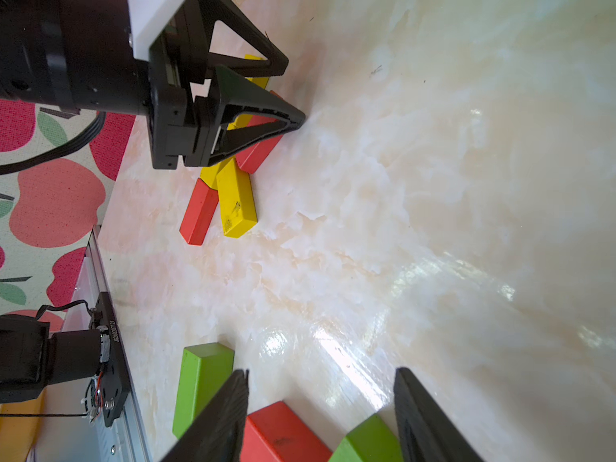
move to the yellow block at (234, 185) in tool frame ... left by 0.07 m, up by 0.02 m, forward by 0.16 m
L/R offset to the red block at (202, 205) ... left by 0.12 m
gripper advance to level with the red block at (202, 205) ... 0.18 m
